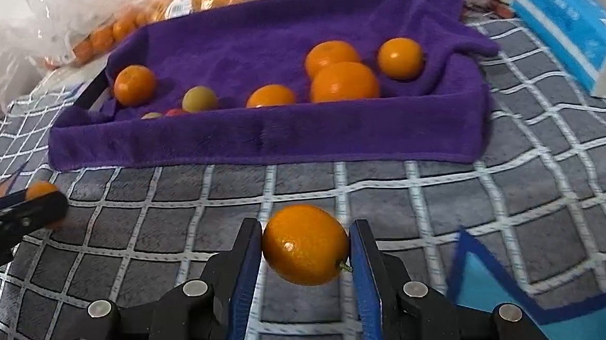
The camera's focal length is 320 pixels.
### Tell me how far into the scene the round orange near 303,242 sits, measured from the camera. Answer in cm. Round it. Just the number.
10

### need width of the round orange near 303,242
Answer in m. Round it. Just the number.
0.03

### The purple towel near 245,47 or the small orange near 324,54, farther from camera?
purple towel

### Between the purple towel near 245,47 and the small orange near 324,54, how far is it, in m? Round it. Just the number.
0.12

